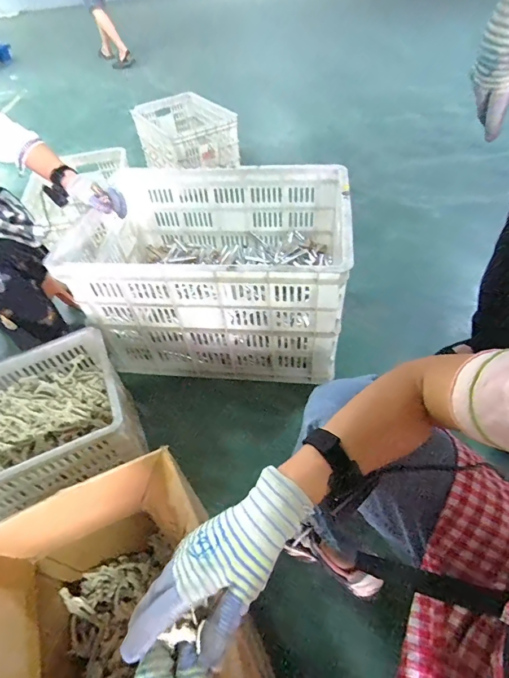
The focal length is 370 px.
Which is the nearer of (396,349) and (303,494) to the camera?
(303,494)

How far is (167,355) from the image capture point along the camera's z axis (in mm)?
1046

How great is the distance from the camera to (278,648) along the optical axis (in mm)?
662

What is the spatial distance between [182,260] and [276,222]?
1.040 ft

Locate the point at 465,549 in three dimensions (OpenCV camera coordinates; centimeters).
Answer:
(23.1, 23.0, 40.8)

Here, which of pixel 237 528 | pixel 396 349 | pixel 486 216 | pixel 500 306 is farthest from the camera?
pixel 486 216

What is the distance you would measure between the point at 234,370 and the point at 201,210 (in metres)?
0.519

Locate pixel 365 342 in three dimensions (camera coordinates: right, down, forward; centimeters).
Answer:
(35.3, 1.0, 118.2)

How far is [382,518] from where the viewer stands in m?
0.447

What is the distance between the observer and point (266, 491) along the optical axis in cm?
35.8

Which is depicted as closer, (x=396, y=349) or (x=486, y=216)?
(x=396, y=349)

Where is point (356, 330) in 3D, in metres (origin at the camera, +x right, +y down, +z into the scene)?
(0.323, -0.026, 1.176)

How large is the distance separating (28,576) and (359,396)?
1.803 feet

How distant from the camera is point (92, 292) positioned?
879mm

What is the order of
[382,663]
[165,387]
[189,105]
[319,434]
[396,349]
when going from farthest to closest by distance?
1. [189,105]
2. [396,349]
3. [165,387]
4. [382,663]
5. [319,434]

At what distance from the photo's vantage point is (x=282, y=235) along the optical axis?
117.7 centimetres

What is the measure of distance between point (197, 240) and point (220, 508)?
2.733 feet

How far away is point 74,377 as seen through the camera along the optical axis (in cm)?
91.0

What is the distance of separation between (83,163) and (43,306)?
90.8 cm

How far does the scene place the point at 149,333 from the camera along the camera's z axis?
0.981 metres

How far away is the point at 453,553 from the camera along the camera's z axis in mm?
408

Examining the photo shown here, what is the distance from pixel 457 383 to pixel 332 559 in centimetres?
49.5

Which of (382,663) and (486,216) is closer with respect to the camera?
(382,663)
